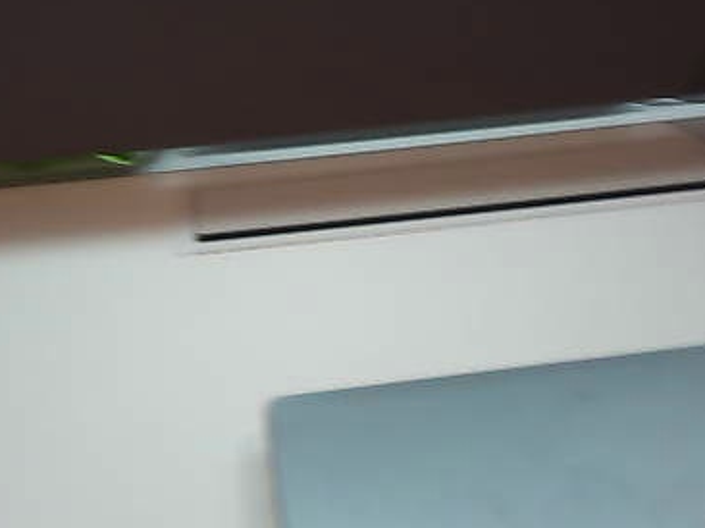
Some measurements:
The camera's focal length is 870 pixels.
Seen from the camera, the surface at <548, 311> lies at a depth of 47 cm.
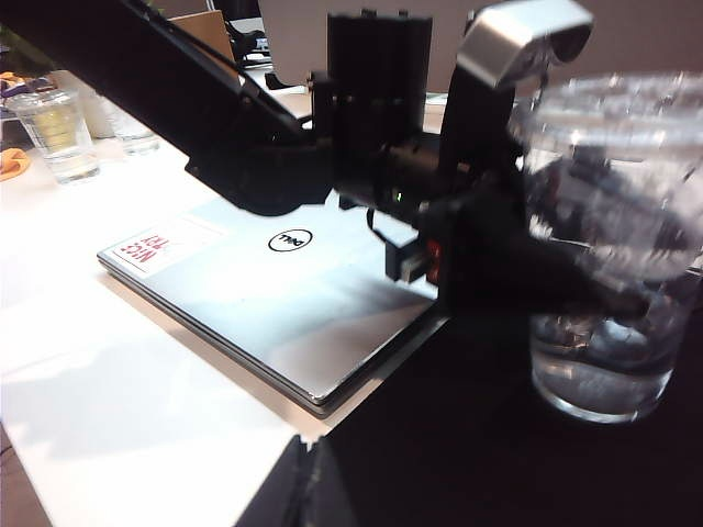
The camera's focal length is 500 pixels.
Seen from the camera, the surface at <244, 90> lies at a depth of 28 cm.
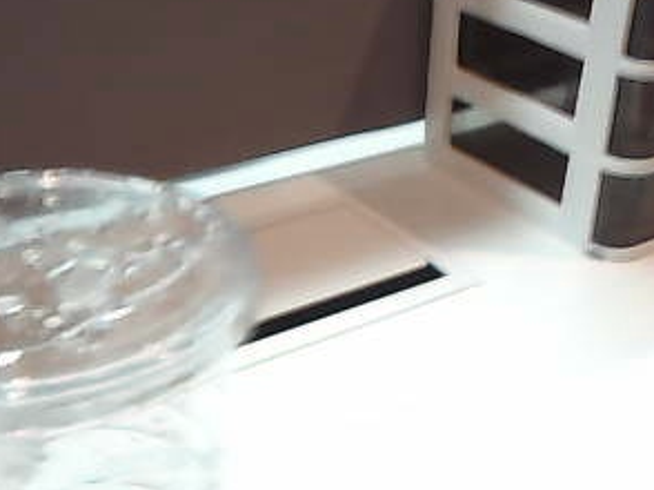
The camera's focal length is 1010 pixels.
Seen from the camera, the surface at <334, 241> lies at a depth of 54 cm.
